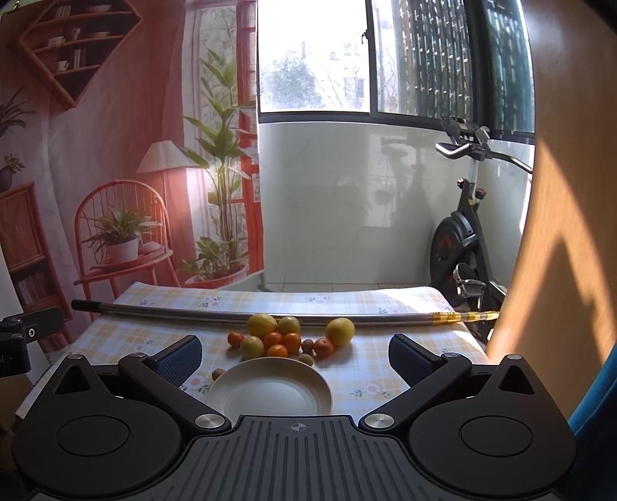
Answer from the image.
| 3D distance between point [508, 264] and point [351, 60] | 1.4 m |
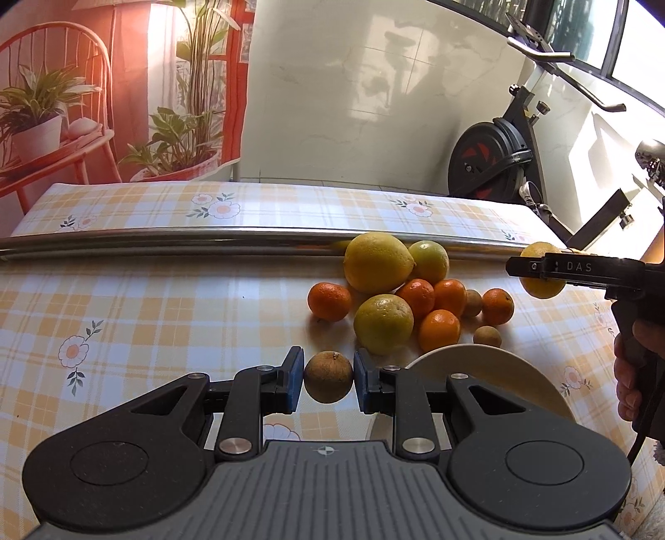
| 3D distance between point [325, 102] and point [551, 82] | 1.1 m |
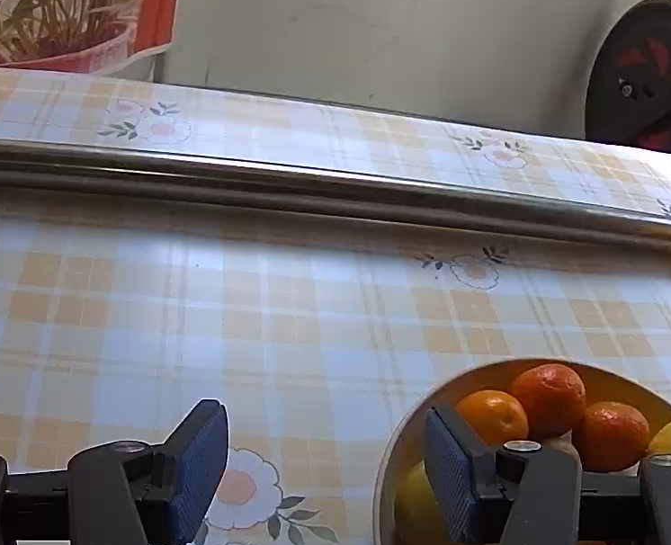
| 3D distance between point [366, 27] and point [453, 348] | 1.2 m |
